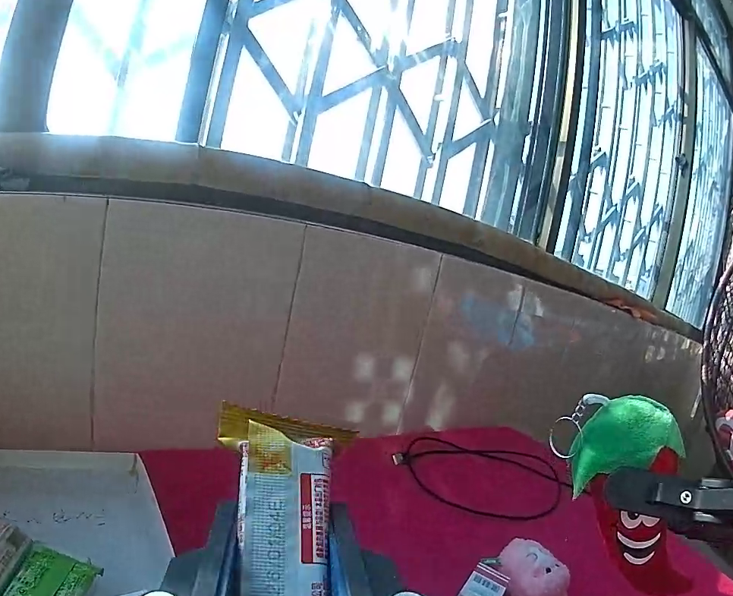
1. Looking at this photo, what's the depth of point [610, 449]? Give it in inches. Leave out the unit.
7.1
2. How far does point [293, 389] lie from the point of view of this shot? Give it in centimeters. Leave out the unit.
51.1
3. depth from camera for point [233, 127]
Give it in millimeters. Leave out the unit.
633
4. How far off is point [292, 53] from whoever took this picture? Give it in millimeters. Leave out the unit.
668
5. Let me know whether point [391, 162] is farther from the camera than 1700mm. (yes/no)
No.
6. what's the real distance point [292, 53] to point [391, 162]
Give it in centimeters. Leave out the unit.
25.3
